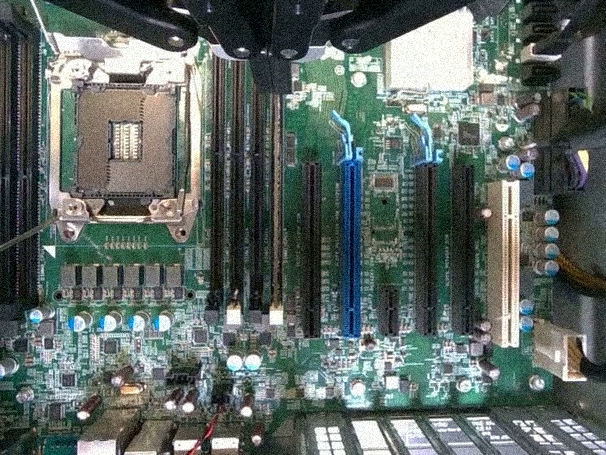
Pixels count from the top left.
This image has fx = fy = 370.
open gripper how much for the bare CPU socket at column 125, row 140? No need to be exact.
5 cm.

